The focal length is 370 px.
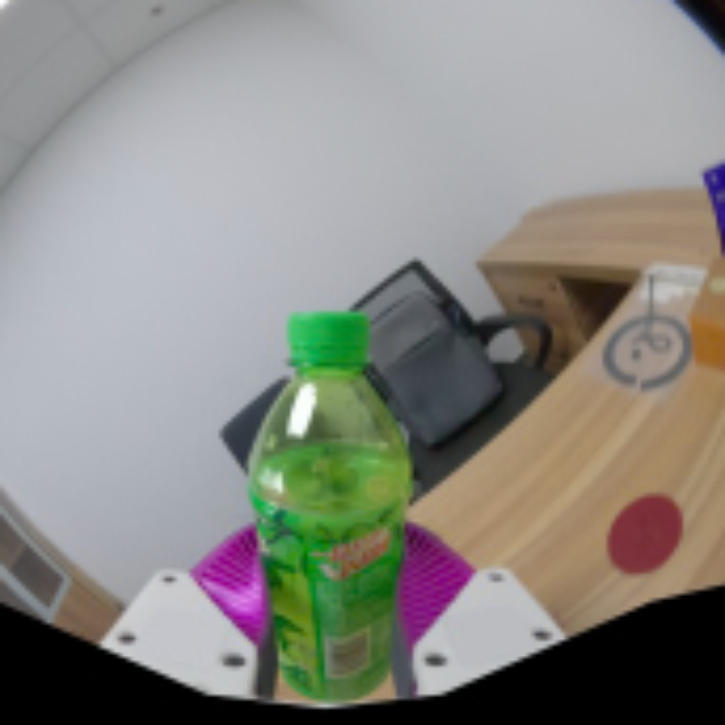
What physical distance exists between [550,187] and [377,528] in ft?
4.931

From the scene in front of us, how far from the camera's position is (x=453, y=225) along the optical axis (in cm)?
159.8

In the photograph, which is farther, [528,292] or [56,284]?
[56,284]

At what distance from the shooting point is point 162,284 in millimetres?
1400

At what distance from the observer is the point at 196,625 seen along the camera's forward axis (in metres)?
0.065

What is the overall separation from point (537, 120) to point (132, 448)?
7.313 feet

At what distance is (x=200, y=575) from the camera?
8.9cm

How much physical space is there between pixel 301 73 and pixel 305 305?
113.8 cm

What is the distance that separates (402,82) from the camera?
134.0 cm

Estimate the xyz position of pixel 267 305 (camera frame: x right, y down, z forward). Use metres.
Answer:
(-0.400, -0.244, 1.519)

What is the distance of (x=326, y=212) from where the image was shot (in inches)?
58.37

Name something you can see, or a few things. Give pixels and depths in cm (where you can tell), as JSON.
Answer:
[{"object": "green plastic bottle", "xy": [326, 507], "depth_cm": 9.2}, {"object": "black office chair", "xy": [432, 360], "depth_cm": 106.8}, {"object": "orange drink", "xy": [718, 322]}, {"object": "wooden table", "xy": [571, 284], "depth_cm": 87.2}, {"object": "glass", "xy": [651, 330]}, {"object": "round red coaster", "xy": [647, 533]}]

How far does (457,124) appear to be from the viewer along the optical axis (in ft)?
4.383

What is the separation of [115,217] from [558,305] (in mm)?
1762

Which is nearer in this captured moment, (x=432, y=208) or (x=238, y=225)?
(x=238, y=225)

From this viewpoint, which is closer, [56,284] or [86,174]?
[86,174]

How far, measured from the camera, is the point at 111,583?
5.399 feet

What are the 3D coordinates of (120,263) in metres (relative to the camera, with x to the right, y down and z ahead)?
(-1.062, -0.454, 1.334)
